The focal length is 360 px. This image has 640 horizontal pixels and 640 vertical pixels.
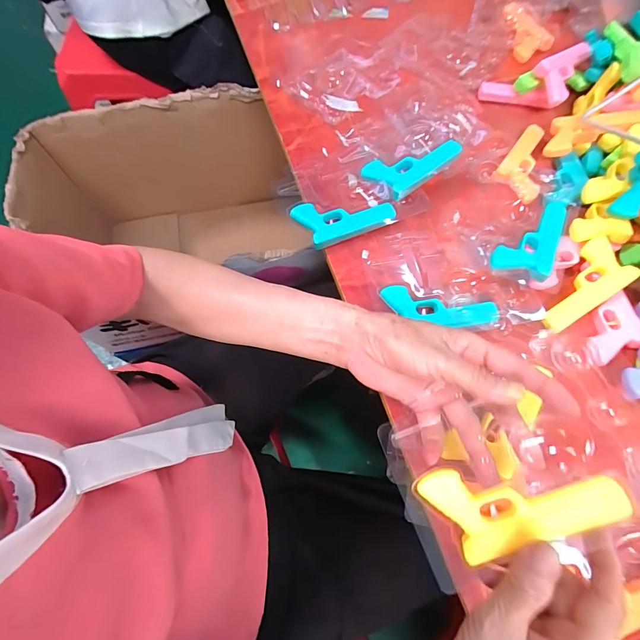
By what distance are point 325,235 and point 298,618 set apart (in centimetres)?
44.0

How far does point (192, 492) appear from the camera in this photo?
305mm

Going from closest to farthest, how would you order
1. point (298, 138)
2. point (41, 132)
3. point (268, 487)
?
point (268, 487) → point (298, 138) → point (41, 132)

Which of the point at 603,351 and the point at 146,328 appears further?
the point at 146,328

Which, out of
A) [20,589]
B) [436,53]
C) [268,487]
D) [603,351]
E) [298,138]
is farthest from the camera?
[436,53]

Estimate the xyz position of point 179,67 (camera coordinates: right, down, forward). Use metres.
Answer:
(-0.317, -0.569, 0.805)

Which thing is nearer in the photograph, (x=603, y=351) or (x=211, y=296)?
(x=211, y=296)

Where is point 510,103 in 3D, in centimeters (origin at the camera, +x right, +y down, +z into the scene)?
(27.3, -31.0, 50.9)

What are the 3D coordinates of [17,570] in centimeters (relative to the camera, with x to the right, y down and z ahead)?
(-14.6, 12.1, 17.2)

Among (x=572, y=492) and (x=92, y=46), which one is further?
(x=92, y=46)

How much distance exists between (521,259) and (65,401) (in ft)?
1.416

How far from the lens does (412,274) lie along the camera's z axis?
408mm

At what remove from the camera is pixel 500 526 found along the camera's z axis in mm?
240

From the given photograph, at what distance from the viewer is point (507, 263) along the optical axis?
0.386 m

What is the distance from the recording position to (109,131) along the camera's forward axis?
2.346 ft

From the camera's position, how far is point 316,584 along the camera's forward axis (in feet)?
1.369

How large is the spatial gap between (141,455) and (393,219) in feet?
1.179

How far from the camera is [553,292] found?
1.363 feet

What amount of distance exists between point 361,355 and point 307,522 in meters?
0.276

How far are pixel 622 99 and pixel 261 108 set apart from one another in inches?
23.49

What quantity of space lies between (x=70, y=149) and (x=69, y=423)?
28.81 inches

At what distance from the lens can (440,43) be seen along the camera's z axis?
56.6 centimetres

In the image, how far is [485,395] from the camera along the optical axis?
0.255m
